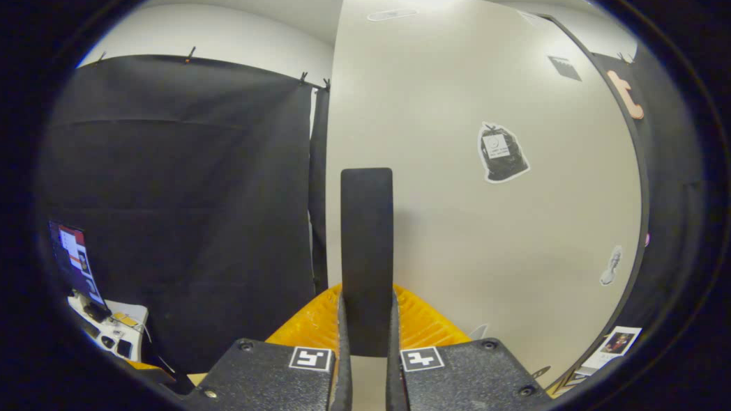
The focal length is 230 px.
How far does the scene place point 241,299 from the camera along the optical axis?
18.12 inches

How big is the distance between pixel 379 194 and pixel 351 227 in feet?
0.088

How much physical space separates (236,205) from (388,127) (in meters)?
0.468

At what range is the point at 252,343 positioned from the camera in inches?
2.43

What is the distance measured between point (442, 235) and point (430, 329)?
78 mm

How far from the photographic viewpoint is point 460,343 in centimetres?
6.4

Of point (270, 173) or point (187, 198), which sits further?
point (270, 173)

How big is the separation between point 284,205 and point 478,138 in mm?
507

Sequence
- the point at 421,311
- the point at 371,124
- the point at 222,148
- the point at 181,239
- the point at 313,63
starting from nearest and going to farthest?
the point at 421,311
the point at 371,124
the point at 181,239
the point at 222,148
the point at 313,63

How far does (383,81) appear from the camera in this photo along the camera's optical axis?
0.561 feet

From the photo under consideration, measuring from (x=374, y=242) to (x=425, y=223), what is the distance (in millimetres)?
46

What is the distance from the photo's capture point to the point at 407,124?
0.523 feet

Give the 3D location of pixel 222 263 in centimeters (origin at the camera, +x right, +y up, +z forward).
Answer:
(-34.0, -15.9, 43.7)

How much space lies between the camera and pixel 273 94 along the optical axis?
545mm

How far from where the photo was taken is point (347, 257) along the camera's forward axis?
12.7cm

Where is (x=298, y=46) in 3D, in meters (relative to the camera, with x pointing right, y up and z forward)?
(-0.580, 1.541, 1.374)

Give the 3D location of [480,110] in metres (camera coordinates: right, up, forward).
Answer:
(0.085, 0.080, 0.135)

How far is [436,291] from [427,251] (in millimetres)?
35

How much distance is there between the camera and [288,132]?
0.583 meters

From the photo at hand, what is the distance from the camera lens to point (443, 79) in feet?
0.483

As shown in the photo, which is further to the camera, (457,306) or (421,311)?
(457,306)

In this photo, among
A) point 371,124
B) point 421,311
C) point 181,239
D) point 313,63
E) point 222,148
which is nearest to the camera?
point 421,311

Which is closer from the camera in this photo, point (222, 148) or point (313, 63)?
point (222, 148)
